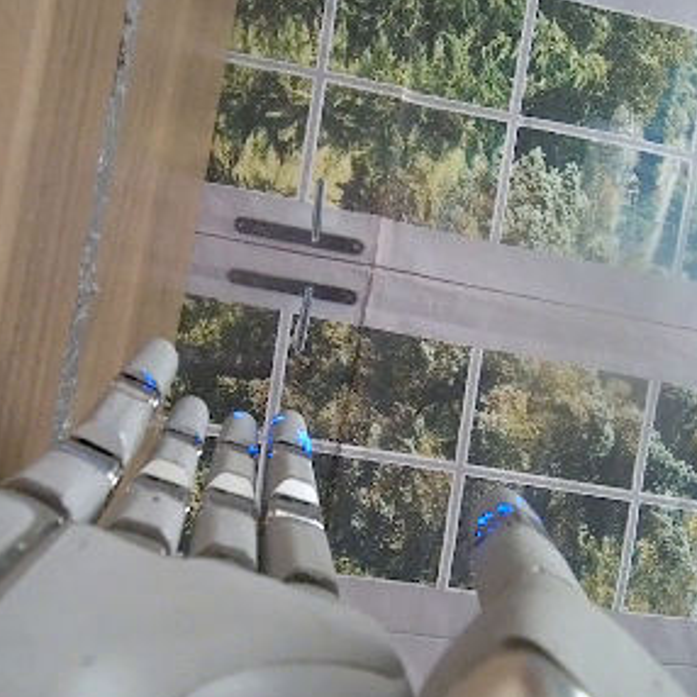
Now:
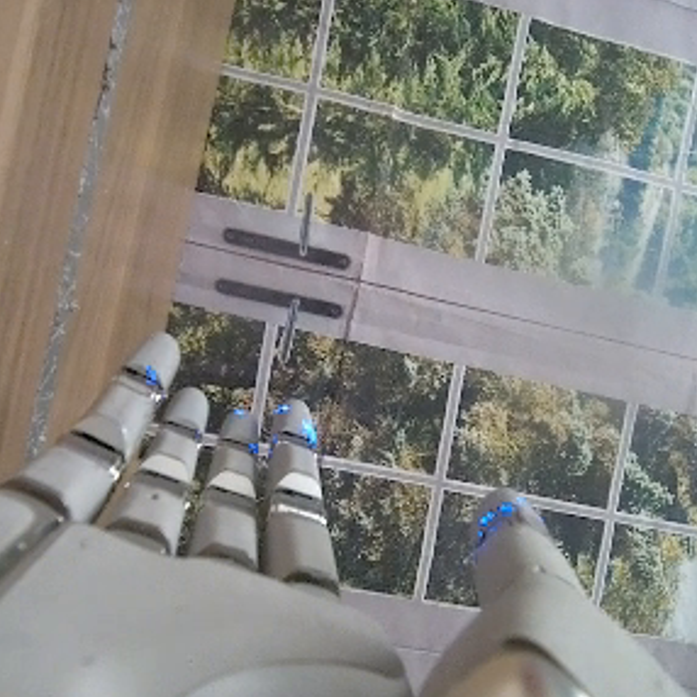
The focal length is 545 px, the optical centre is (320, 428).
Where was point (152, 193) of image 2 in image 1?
[165, 179]
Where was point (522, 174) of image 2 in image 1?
[535, 151]
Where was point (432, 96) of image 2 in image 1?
[441, 76]
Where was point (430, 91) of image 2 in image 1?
[439, 71]
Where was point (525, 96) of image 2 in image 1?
[536, 72]
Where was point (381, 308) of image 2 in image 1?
[396, 292]
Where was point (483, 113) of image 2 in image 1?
[494, 91]
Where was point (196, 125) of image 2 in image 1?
[204, 115]
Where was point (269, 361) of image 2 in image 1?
[284, 350]
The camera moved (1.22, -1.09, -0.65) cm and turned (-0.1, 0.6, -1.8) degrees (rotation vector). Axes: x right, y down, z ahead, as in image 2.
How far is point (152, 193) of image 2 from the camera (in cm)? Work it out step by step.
In image 1: (165, 179)
Lens distortion: small, but non-square pixels can throw off triangulation
Estimated depth: about 38.8 cm
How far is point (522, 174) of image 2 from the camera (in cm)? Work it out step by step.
In image 1: (535, 151)
Lens distortion: small, but non-square pixels can throw off triangulation
Estimated depth: about 54.5 cm
